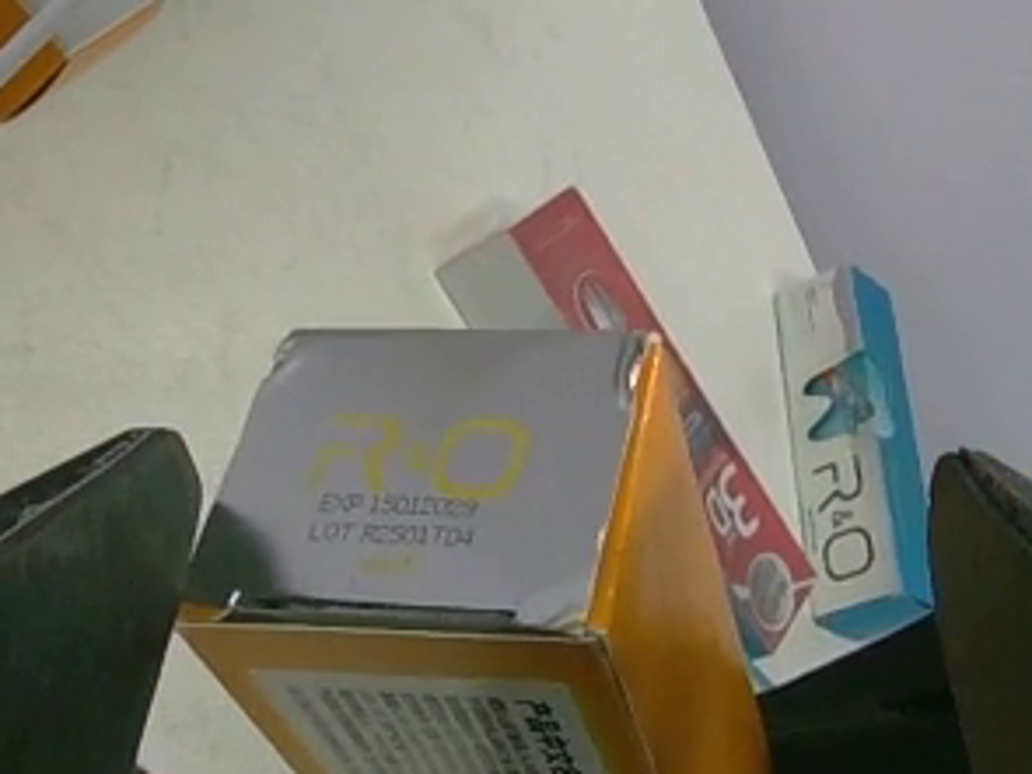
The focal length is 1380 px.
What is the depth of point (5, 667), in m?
0.10
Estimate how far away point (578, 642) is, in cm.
13.2
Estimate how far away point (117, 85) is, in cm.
44.2
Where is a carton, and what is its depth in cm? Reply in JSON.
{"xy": [474, 625], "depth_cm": 13.4}
